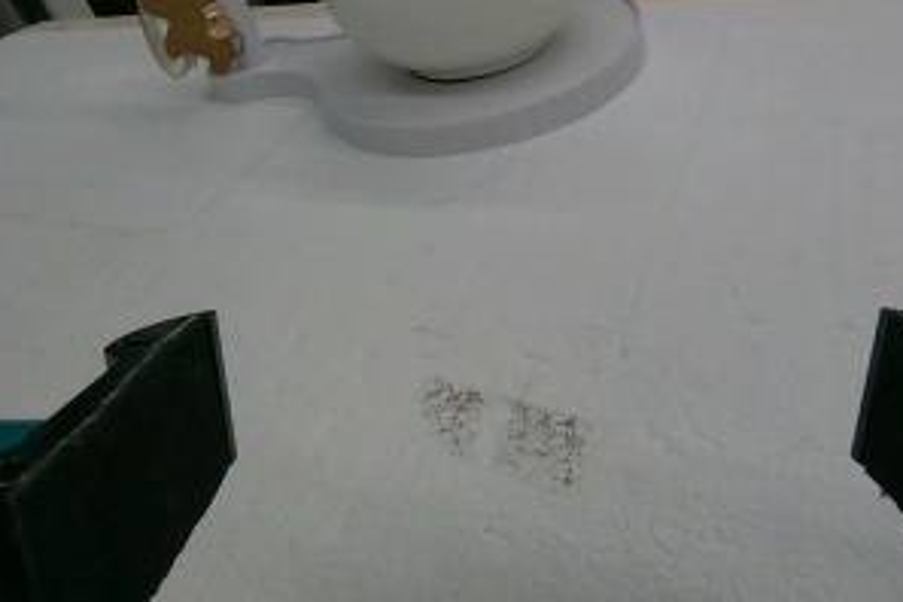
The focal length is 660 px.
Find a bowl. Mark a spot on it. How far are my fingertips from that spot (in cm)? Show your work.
Where the fingertips would meet: at (522, 360), depth ~ 11.2 cm
Bowl: at (454, 10), depth ~ 26.4 cm
Ahead = object depth - fingertip depth = 26.4 - 11.2 = 15.2 cm
Right of the fingertips ~ -1.5 cm
Down from the fingertips ~ -12.9 cm
Straight-line distance = sqrt(ahead**2 + right**2 + down**2) = sqrt(15.2**2 + (-1.5)**2 + (-12.9)**2) = 20.0 cm
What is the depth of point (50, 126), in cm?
42.6
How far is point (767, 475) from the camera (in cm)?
15.7
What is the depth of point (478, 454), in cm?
17.8
